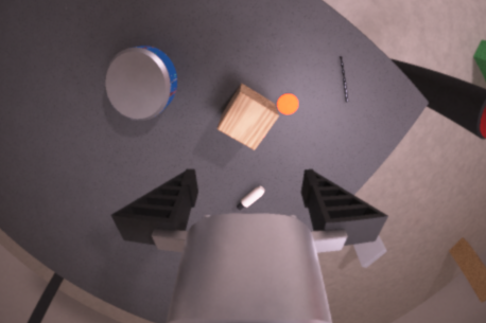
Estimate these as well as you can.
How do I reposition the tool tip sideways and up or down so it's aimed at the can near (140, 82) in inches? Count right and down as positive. (-4.6, -1.5)
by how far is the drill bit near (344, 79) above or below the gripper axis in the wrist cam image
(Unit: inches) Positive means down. -1.3
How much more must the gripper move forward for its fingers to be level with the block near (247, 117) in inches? 4.0
